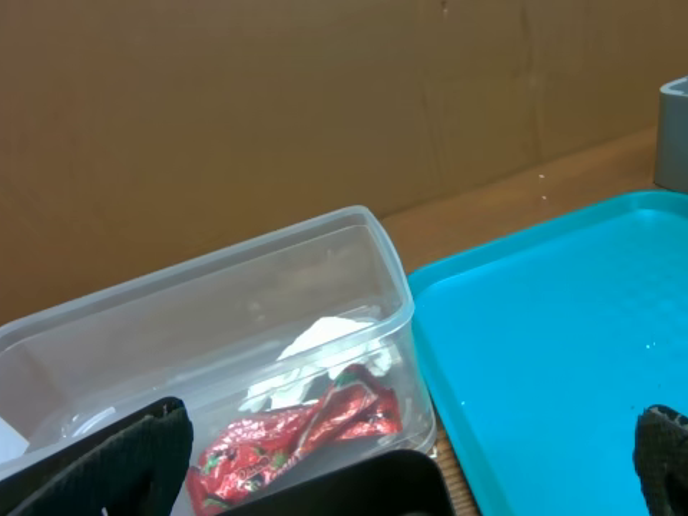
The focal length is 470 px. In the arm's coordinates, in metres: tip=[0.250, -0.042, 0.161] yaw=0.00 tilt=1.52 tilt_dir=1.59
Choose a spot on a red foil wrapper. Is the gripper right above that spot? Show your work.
Red foil wrapper: at (265, 442)
Spot straight below the gripper: below the picture
Error right in the picture ~ -0.131 m
Error up in the picture ~ 0.132 m
Picture right, in the arm's axes = (cos(yaw), sin(yaw)) = (cos(0.00), sin(0.00)) = (1.000, 0.000)
Picture up, in the arm's axes = (-sin(yaw), cos(yaw)) = (0.000, 1.000)
Move = error right * picture right + error up * picture up = -0.131 * (1.000, 0.000) + 0.132 * (0.000, 1.000) = (-0.131, 0.132) m
Goal = tip + move = (0.250, -0.042) + (-0.131, 0.132) = (0.119, 0.090) m
Length of the move = sqrt((-0.131)**2 + 0.132**2) = 0.186 m
Lined up (within 0.02 m)? 0.186 >= 0.02, so no
